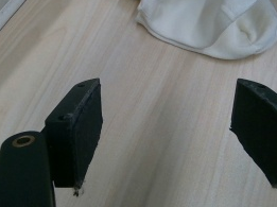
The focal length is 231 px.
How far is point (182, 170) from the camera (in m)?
0.16
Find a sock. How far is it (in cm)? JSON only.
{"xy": [199, 10], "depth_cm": 21.3}
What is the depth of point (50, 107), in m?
0.17
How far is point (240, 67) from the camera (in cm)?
19.2
